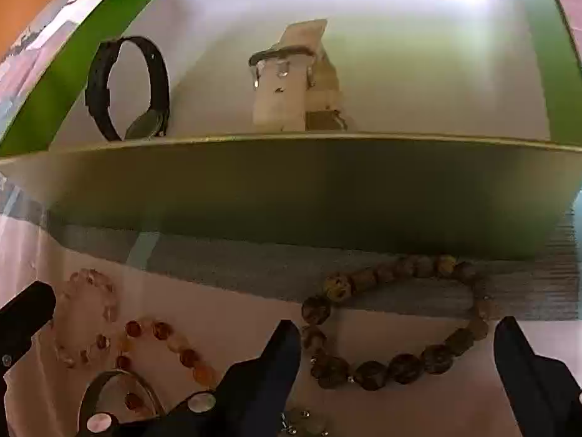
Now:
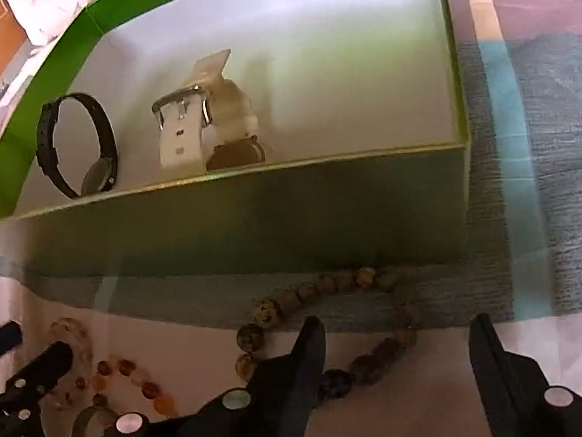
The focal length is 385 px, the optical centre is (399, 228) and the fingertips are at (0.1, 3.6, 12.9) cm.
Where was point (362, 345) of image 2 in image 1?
[437, 332]
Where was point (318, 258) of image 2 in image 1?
[395, 240]
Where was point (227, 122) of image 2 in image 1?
[318, 91]
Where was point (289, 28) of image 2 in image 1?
[360, 13]
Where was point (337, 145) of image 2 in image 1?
[434, 128]
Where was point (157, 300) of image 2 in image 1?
[206, 263]
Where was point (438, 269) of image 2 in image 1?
[513, 265]
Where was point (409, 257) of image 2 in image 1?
[490, 250]
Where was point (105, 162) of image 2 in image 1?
[155, 115]
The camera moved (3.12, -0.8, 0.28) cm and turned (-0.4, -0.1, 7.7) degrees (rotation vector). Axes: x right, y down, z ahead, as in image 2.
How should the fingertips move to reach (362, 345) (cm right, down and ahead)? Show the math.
In image 1: (437, 332)
Lens distortion: small
Without the rotation = (437, 332) rotated by (0.4, 0.1, -7.7) degrees = (451, 323)
Disparity in x = 451 - 362 = 89 px
Pixels from centre = 451 - 399 = 52 px
Depth = (focal length · move right - pixels from centre · move ahead) / disparity = (385 · 3.12 - 52 · 0.28) / 89 = (1201.2 - 14.56) / 89 = 1186.64 / 89 = 13.3 cm
Right of the camera = (x - centre x) · depth / focal length = (362 - 399) · 13.3 / 385 = -1.3 cm
Down from the camera = (y - centre y) · depth / focal length = (345 - 228) · 13.3 / 385 = 4.0 cm
From the fingertips = (right, down, depth) - fingertips = (-1.3, 4.0, 13.3) - (0.1, 3.6, 12.9) = (-1.4, 0.4, 0.4) cm
Is that point where the fingertips would close? yes
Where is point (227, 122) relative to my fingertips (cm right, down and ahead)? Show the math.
In image 1: (318, 91)
Lens distortion: too large to triangulate
Depth ≈ 16.2 cm
Right of the camera ≈ -8.0 cm
Down from the camera ≈ -4.9 cm
From the fingertips = (right, down, depth) - fingertips = (-8.0, -4.9, 16.2) - (0.1, 3.6, 12.9) = (-8.1, -8.5, 3.3) cm
Is that point where the fingertips would close? no
